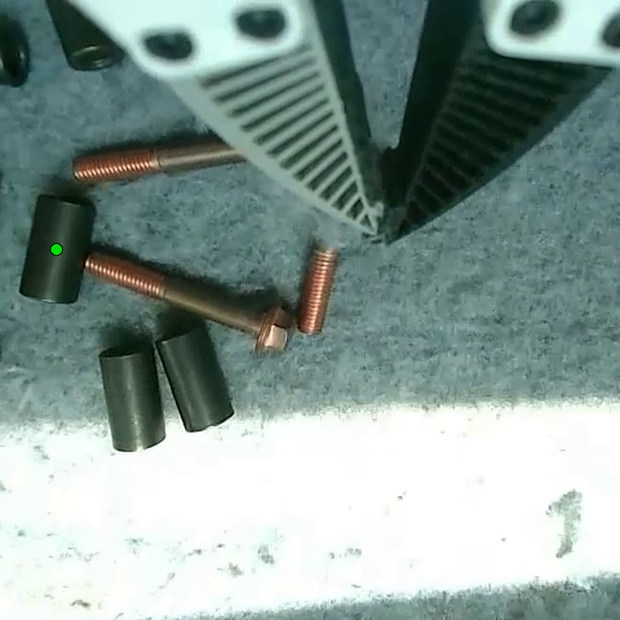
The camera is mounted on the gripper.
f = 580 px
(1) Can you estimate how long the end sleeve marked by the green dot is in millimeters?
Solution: Approximately 34 mm
